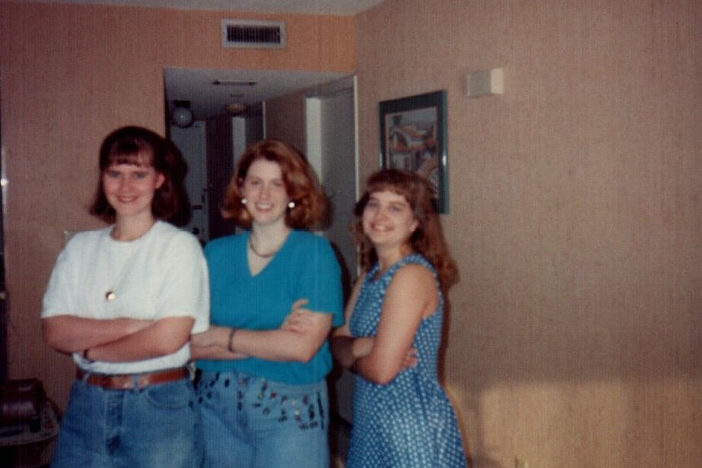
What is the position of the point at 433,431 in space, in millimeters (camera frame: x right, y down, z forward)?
(220, 523, 1815)

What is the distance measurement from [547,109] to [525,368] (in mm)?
1054

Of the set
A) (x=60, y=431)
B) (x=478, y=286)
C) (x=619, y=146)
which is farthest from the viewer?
(x=478, y=286)

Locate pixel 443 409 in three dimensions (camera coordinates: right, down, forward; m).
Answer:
(0.25, 0.47, 1.84)

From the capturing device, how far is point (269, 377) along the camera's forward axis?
5.61 feet

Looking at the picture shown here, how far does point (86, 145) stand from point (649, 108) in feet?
9.02

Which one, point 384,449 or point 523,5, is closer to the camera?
point 384,449

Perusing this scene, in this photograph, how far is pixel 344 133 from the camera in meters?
4.38

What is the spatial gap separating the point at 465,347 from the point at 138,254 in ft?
6.43

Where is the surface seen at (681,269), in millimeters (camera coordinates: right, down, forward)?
(1034, 111, 2139)

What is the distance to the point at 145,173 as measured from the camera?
1699 millimetres

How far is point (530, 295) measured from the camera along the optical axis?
9.12 ft

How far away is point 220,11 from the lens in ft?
12.7

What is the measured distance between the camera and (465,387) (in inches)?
127

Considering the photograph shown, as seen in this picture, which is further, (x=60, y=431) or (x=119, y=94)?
(x=119, y=94)

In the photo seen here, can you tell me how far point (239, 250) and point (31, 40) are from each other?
2379mm

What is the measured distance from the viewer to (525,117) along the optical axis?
2770 mm

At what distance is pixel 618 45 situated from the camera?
7.61 feet

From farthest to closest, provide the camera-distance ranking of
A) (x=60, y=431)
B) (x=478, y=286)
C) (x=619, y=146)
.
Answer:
(x=478, y=286) > (x=619, y=146) > (x=60, y=431)

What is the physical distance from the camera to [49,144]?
11.7ft

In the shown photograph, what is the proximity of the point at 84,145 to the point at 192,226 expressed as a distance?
387 centimetres

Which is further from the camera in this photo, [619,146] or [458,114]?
[458,114]

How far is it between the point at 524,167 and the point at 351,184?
169 cm
